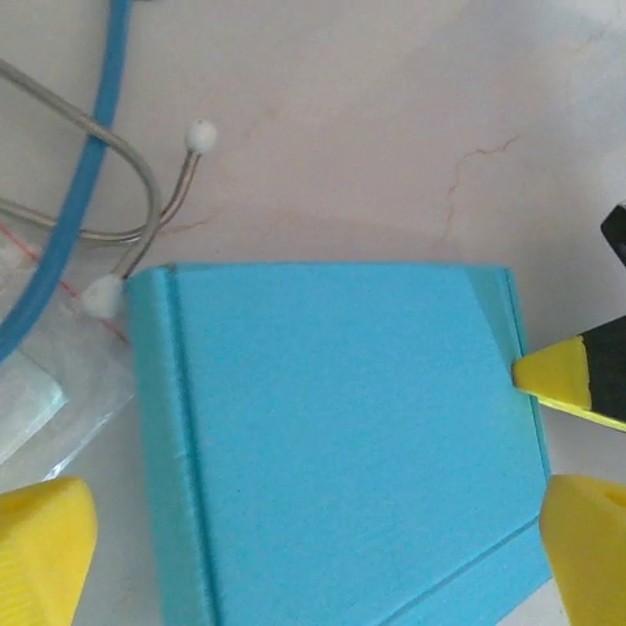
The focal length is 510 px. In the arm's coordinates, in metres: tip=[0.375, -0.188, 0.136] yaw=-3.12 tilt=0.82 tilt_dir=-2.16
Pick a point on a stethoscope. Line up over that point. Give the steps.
Stethoscope: at (103, 296)
Spot straight below the gripper: (197, 471)
Gap right in the image: about -0.023 m
Gap up in the image: about 0.060 m
Image right, in the arm's axes = (cos(yaw), sin(yaw)) = (cos(-3.12), sin(-3.12)) = (-1.000, -0.022)
Image up, in the arm's axes = (-sin(yaw), cos(yaw)) = (0.022, -1.000)
Move = gap right * image right + gap up * image up = -0.023 * (-1.000, -0.022) + 0.060 * (0.022, -1.000) = (0.024, -0.059) m
Goal = tip + move = (0.375, -0.188) + (0.024, -0.059) = (0.399, -0.247) m
Distance to move = sqrt(0.024^2 + (-0.059)^2) = 0.064 m
Lined up to begin with (within 0.02 m)? 0.064 >= 0.02, so no
